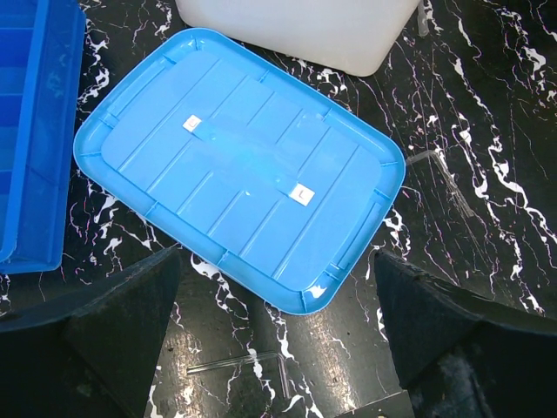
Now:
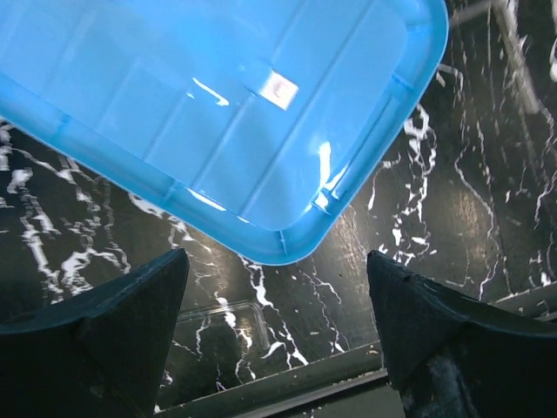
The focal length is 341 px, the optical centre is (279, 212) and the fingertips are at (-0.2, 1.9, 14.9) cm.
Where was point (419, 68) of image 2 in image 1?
[390, 186]
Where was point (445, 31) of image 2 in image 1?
[403, 167]
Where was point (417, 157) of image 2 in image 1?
[397, 243]
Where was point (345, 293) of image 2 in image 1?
[353, 349]
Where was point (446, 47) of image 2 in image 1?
[406, 176]
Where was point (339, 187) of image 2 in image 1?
[343, 261]
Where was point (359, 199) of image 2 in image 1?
[358, 272]
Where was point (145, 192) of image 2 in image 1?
[204, 256]
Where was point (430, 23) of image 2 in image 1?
[394, 162]
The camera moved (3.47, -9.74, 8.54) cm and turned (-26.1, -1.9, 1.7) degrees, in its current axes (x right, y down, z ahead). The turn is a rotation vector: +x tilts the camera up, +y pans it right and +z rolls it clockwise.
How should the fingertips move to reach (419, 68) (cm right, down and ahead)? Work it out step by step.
Match in image 1: (390, 186)
Lens distortion: small
Without the rotation = (390, 186) rotated by (26.1, 1.9, -1.7) degrees = (418, 5)
Shift in y = 5 − 68 = -63 px
Pixels from centre = 5 − 212 = -207 px
Depth = (focal length × move down − pixels from centre × move ahead) ÷ shift = (341 × (-9.74) − (-207) × 8.54) ÷ (-63) = (-3321.34 − (-1767.78)) ÷ (-63) = -1553.56 ÷ (-63) = 24.7 cm
Right of the camera ≈ 10.2 cm
Down from the camera ≈ -10.5 cm
From the fingertips = (right, down, depth) − fingertips = (10.2, -10.5, 24.7) − (-0.2, 1.9, 14.9) = (10.4, -12.4, 9.8) cm
Is that point where the fingertips would close? no
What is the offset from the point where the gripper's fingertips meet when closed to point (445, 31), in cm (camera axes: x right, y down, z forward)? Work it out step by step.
Match in image 1: (403, 167)
Lens distortion: small
Without the rotation = (403, 167) rotated by (26.1, 1.9, -1.7) degrees = (438, -22)
Shift in y = -22 − 31 = -53 px
Pixels from centre = -22 − 212 = -234 px
Depth = (focal length × move down − pixels from centre × move ahead) ÷ shift = (341 × (-9.74) − (-234) × 8.54) ÷ (-53) = (-3321.34 − (-1998.36)) ÷ (-53) = -1322.98 ÷ (-53) = 25.0 cm
Right of the camera ≈ 12.3 cm
Down from the camera ≈ -13.5 cm
From the fingertips = (right, down, depth) − fingertips = (12.3, -13.5, 25.0) − (-0.2, 1.9, 14.9) = (12.5, -15.4, 10.1) cm
Is that point where the fingertips would close? no
